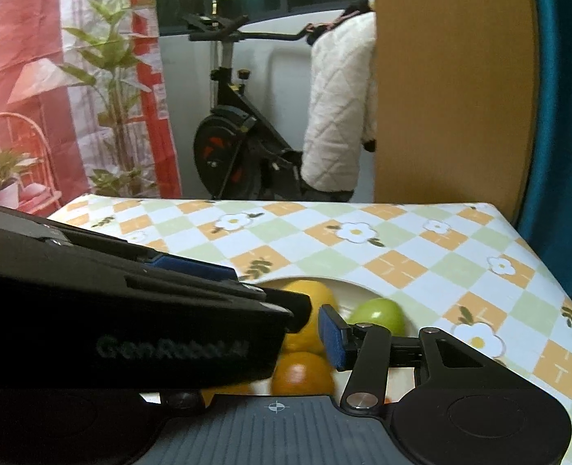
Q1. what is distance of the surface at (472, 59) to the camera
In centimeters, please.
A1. The surface at (472, 59) is at a depth of 38.0 cm.

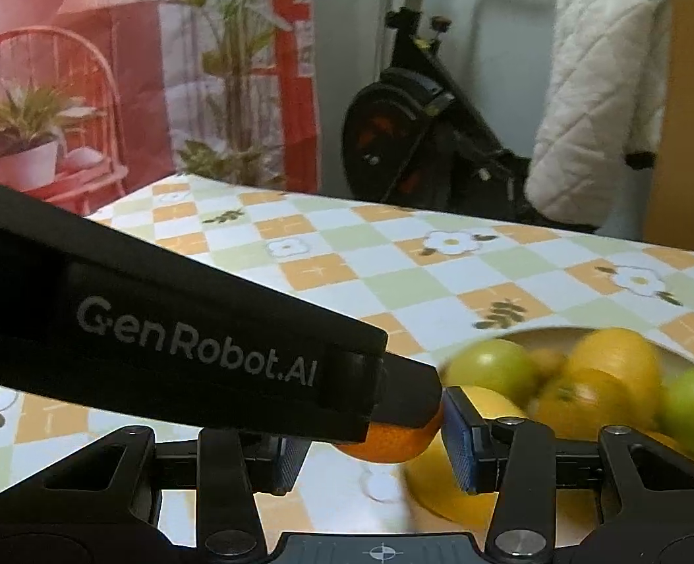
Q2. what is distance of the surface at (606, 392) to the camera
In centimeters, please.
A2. The surface at (606, 392) is at a depth of 17.1 cm.

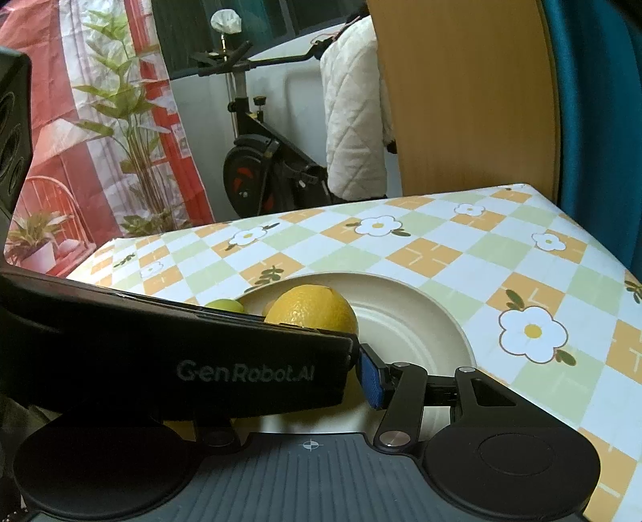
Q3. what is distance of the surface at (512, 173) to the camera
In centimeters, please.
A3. The surface at (512, 173) is at a depth of 39.7 cm.

